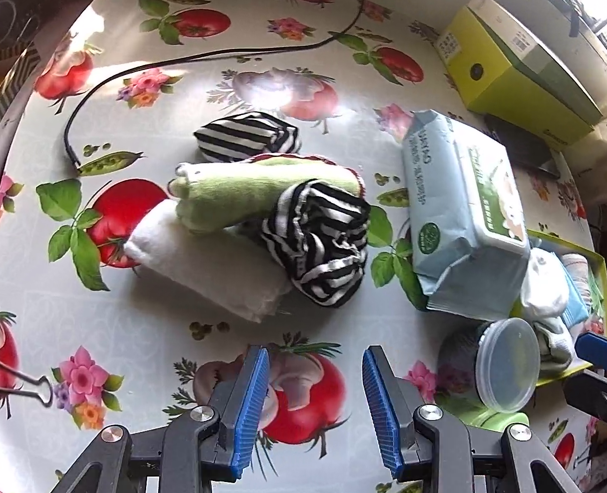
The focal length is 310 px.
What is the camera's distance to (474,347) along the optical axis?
0.191 meters

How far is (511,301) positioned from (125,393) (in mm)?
303

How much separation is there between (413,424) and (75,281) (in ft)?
0.712

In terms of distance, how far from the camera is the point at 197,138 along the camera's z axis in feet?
0.690

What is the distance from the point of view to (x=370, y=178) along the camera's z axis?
25.3cm

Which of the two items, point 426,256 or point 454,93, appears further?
point 454,93

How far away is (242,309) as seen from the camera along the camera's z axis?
178mm

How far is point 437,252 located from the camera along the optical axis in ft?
0.677

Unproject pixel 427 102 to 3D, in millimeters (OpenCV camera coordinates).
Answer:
(144, -174, 315)

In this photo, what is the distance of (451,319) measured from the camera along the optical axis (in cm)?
23.3

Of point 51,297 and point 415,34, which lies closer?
point 51,297

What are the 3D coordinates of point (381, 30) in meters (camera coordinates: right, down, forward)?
(0.107, -0.314, 0.351)

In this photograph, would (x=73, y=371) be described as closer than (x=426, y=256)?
Yes

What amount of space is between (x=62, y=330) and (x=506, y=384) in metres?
0.314

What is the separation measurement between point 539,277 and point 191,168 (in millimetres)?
283

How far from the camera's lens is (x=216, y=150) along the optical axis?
8.22 inches

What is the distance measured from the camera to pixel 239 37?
0.905 feet
